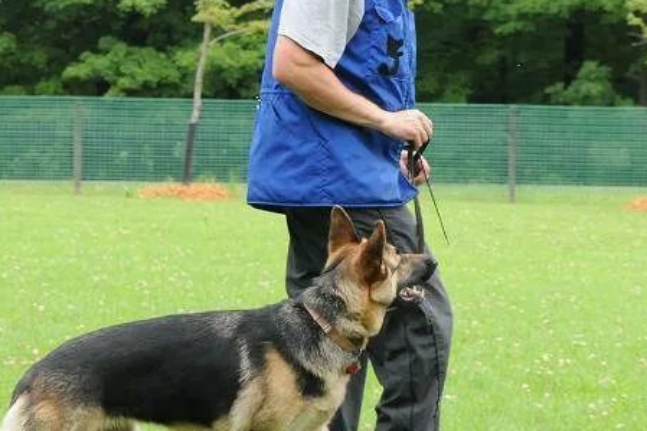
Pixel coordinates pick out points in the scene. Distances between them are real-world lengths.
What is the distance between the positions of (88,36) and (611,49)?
13.9 m

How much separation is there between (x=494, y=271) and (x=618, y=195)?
14.9m

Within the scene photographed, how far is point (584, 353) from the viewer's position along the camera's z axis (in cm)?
979

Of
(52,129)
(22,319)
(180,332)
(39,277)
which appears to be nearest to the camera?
(180,332)

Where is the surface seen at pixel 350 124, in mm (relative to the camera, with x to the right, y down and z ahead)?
(97, -322, 5488)

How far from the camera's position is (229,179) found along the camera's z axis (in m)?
29.2

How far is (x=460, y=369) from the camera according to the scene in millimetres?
9091

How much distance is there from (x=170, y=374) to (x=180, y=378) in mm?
37

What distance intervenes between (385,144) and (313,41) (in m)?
0.56

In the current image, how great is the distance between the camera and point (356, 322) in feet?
17.9

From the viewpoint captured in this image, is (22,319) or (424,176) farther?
(22,319)

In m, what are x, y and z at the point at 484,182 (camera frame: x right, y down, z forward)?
(3.04, -0.62, 29.12)

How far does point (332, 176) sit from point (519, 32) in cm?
3580

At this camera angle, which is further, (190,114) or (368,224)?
(190,114)

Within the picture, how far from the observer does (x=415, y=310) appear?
5.69 meters

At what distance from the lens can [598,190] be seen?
95.6ft

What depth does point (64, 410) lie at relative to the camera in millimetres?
5168

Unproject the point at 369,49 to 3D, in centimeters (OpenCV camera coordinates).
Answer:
(17, -59, 554)

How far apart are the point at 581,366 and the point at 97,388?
465 cm

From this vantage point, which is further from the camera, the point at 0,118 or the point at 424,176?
the point at 0,118

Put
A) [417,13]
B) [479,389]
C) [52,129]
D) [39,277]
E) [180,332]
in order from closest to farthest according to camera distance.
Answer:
[180,332], [479,389], [39,277], [52,129], [417,13]

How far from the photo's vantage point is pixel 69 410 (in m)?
5.17

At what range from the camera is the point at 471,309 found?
11.9 m
